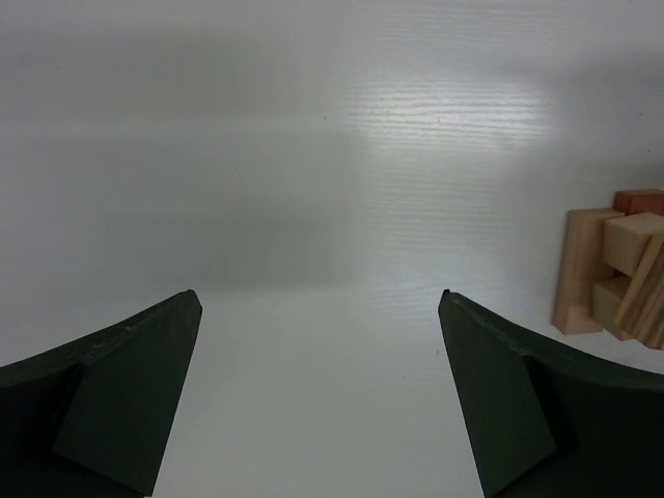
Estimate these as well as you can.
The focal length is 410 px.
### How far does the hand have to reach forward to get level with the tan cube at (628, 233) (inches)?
about 3.1 inches

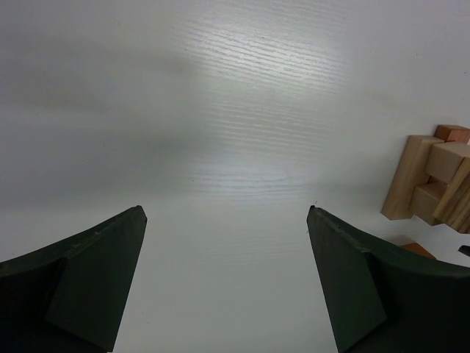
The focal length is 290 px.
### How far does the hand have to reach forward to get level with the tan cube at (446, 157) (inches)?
about 3.8 inches

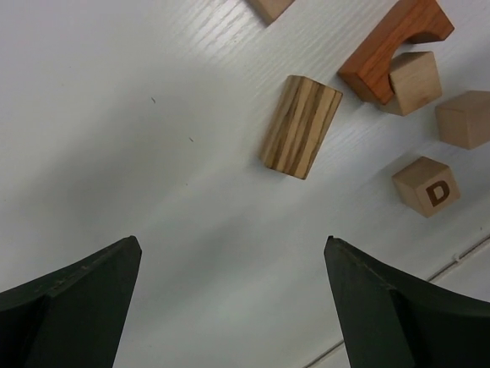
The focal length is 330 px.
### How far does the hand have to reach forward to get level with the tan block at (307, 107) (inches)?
about 3.7 inches

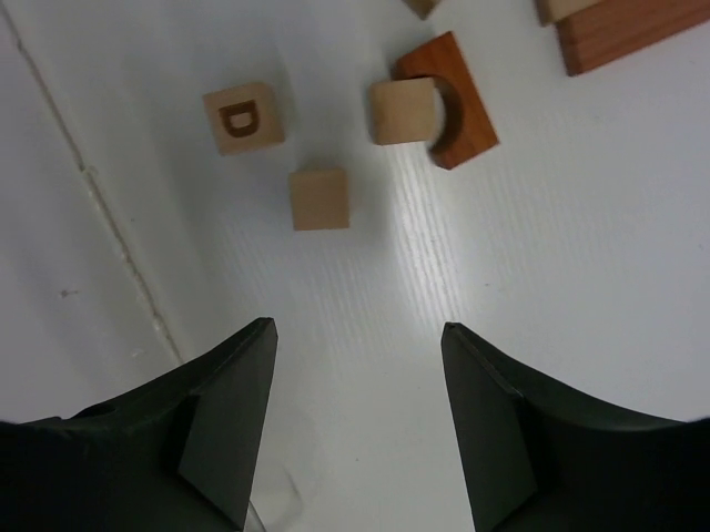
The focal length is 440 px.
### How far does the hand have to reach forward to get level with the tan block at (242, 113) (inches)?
about 4.6 inches

